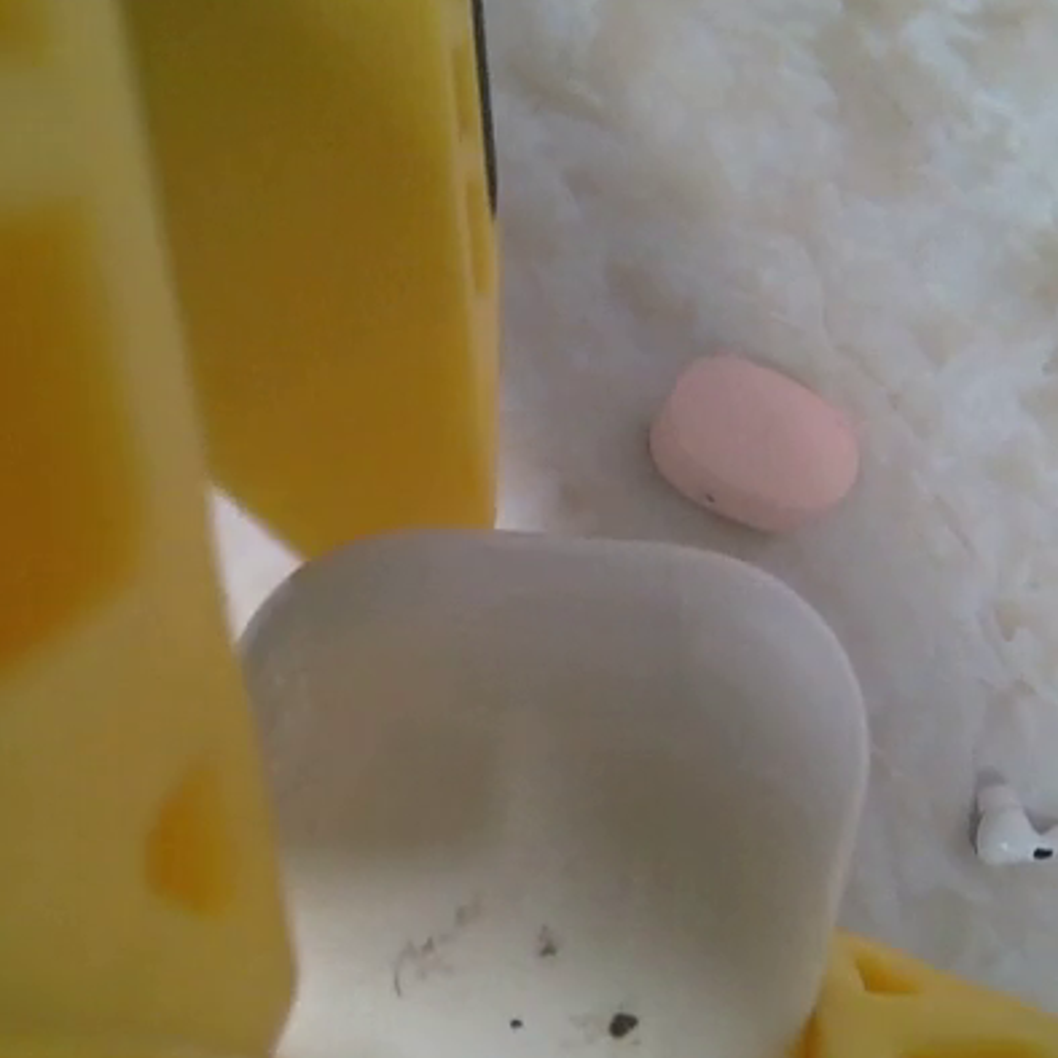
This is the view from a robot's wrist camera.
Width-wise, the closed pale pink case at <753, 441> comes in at 6 cm.
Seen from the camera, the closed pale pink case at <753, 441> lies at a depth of 30 cm.
